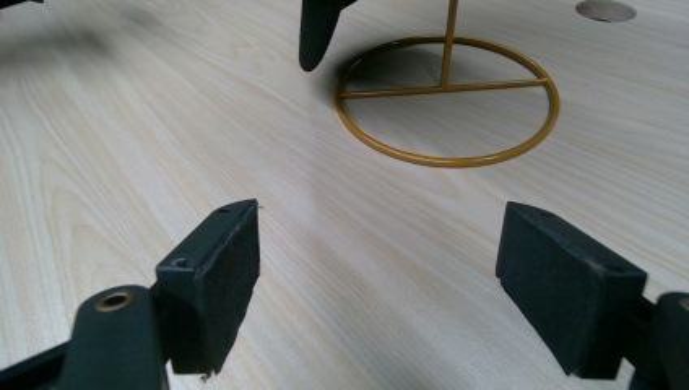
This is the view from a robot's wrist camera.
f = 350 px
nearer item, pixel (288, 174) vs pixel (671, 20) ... pixel (288, 174)
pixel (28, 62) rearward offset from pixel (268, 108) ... 78 mm
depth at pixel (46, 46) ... 368 mm
